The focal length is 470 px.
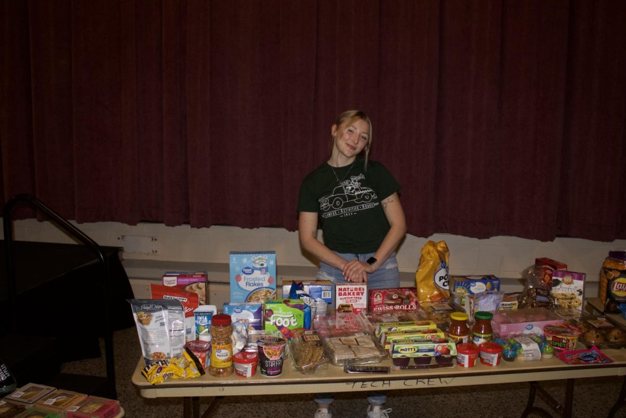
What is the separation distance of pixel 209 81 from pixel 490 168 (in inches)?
83.4

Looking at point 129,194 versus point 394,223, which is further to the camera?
point 129,194

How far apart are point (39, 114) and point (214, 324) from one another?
2972mm

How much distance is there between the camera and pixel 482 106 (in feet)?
10.5

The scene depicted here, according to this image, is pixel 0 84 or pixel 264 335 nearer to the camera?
pixel 264 335

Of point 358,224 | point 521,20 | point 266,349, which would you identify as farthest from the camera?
point 521,20

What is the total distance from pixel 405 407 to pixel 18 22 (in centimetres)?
388

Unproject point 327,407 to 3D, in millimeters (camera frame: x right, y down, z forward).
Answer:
(70, 943, 2225)

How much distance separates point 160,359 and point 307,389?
489 millimetres

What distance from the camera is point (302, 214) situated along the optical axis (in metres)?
2.34

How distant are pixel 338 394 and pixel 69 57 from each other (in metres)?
3.13

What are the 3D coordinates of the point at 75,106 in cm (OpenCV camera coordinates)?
(-179, -77, 357)

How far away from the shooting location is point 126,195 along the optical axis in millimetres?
3612

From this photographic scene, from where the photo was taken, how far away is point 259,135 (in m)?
3.43

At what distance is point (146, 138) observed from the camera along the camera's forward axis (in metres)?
3.57

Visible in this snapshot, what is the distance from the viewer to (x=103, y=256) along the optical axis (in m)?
2.21

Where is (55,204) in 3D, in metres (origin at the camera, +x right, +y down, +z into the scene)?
(-2.03, -0.03, 3.74)

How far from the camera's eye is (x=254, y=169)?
11.4ft

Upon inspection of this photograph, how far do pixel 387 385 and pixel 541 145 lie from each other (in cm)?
237

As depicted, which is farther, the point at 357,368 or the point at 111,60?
the point at 111,60

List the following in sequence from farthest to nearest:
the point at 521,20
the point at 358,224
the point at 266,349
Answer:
the point at 521,20
the point at 358,224
the point at 266,349

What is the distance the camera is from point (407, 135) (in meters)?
3.30

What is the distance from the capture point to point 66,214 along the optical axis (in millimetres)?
3766
